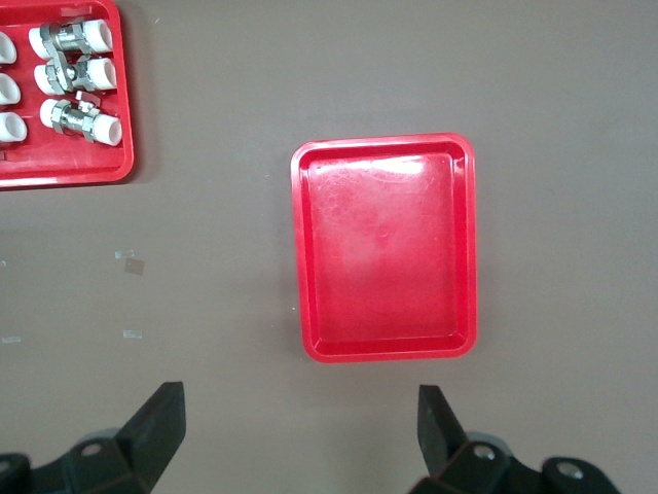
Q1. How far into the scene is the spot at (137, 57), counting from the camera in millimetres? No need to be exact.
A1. ~592 millimetres

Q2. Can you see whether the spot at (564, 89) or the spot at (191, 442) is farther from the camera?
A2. the spot at (191, 442)

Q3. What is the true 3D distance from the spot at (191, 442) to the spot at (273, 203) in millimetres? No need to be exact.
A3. ~425 millimetres

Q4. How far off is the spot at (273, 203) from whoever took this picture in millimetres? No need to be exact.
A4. ~612 millimetres

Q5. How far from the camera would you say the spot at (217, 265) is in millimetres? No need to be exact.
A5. ~627 millimetres

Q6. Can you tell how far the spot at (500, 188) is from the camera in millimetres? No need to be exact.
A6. ~598 millimetres

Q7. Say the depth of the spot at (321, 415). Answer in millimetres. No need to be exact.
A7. ~651 millimetres

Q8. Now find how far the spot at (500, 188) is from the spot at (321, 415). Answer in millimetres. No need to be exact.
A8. ~456 millimetres

